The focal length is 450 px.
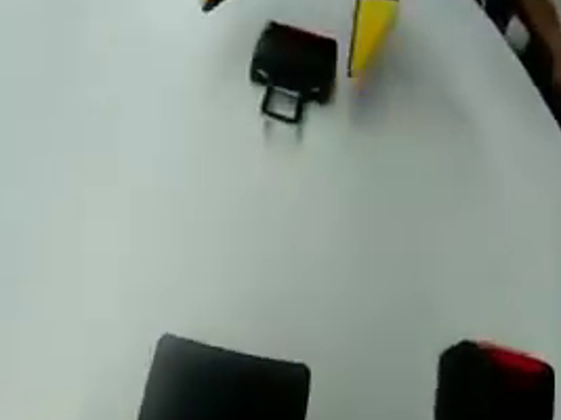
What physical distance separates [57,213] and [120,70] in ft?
0.369

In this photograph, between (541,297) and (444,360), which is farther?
(541,297)

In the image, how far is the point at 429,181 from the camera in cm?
25.2

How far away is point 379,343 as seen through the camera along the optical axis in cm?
18.2

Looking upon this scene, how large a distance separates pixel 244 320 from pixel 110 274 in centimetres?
5.8

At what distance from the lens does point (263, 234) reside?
0.200 metres

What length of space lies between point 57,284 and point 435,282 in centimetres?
17.4

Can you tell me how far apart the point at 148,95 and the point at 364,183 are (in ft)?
0.424

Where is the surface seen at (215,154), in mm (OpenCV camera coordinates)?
(-32, -28, 223)

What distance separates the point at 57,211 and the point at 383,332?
0.507 feet

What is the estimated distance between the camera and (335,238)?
0.209 m

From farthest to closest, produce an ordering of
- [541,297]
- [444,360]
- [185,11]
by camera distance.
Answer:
[185,11] → [541,297] → [444,360]

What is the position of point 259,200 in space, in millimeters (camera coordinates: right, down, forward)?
(-10, -4, 211)

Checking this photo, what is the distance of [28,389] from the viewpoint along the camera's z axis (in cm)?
13.3

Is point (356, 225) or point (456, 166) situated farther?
point (456, 166)

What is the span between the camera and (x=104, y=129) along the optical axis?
0.712 feet

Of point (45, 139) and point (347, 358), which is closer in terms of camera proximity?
point (347, 358)

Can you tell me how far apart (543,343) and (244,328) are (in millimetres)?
167

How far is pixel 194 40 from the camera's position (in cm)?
28.5

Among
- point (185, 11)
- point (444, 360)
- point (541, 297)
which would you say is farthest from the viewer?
point (185, 11)

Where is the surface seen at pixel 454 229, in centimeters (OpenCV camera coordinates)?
(9.8, 0.9, 23.5)

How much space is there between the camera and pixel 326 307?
186 mm

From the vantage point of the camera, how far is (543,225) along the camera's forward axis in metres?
0.262
